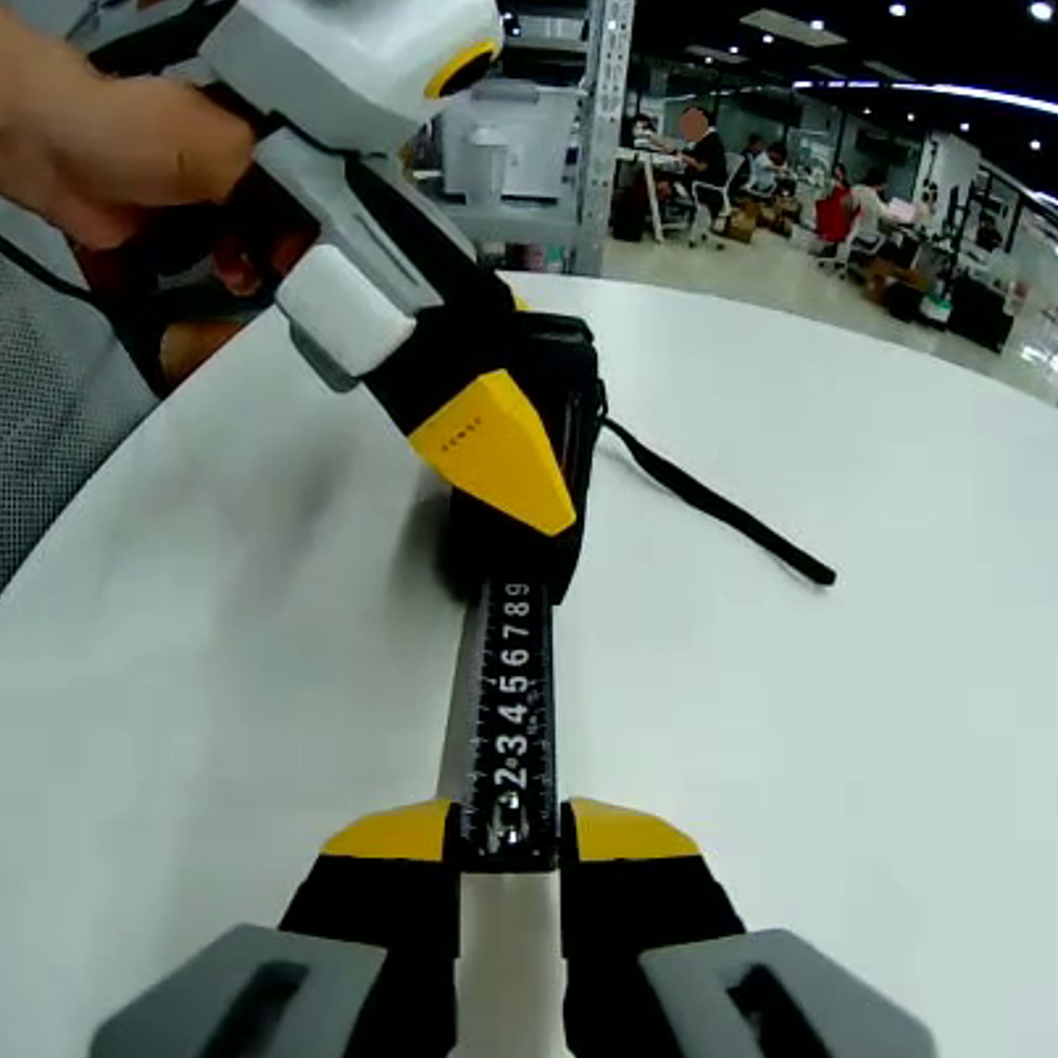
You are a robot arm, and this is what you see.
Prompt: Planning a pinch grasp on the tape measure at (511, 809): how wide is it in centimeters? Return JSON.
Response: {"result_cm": 2.1}

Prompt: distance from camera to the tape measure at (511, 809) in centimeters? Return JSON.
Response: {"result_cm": 11.6}

